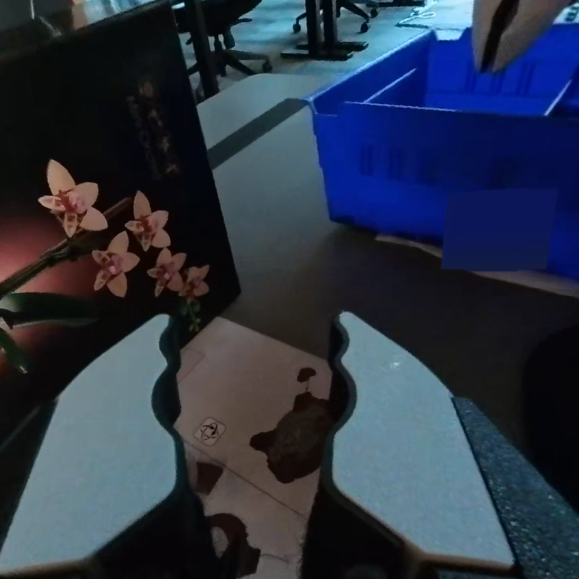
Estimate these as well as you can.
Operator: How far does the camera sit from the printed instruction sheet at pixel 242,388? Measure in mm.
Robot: Approx. 269 mm.
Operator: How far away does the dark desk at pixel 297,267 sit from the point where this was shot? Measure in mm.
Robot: Approx. 362 mm.
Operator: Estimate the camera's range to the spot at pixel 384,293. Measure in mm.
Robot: Approx. 327 mm.
